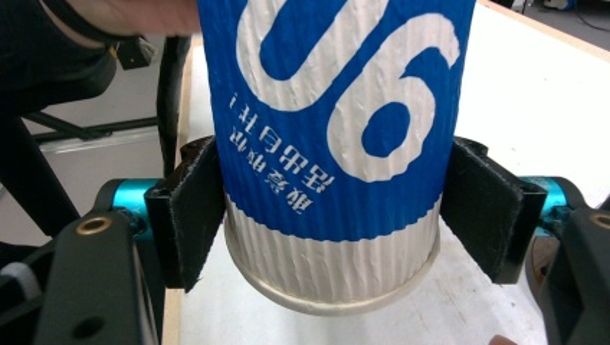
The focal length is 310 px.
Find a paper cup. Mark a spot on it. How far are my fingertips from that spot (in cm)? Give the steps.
Where the fingertips would meet: at (329, 190), depth ~ 11.2 cm
Paper cup: at (335, 72), depth ~ 6.2 cm
Forward = object depth - fingertip depth = 6.2 - 11.2 = -5.0 cm
Right of the fingertips ~ -0.3 cm
Down from the fingertips ~ -2.6 cm
Total distance = sqrt(forward**2 + right**2 + down**2) = sqrt((-5.0)**2 + (-0.3)**2 + (-2.6)**2) = 5.6 cm
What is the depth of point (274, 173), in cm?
7.4
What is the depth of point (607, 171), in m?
0.26
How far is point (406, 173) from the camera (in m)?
0.08
